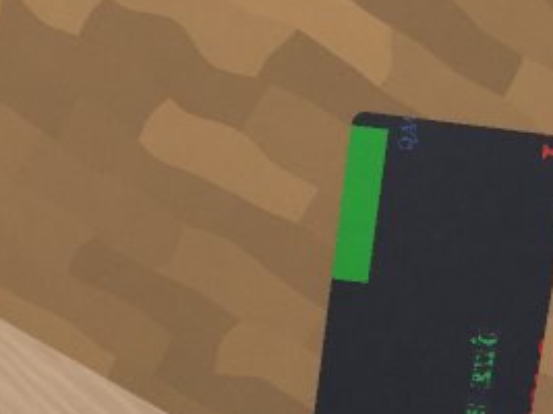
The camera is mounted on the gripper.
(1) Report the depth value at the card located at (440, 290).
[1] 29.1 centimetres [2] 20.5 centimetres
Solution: 2
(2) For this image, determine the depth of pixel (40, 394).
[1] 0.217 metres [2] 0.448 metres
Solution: 1
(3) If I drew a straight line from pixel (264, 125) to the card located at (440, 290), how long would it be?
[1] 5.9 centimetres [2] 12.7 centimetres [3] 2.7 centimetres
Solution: 1
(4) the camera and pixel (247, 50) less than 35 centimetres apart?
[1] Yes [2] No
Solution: 1
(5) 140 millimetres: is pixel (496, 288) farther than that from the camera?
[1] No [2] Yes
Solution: 2
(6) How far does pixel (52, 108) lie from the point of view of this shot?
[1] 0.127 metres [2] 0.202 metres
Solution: 2
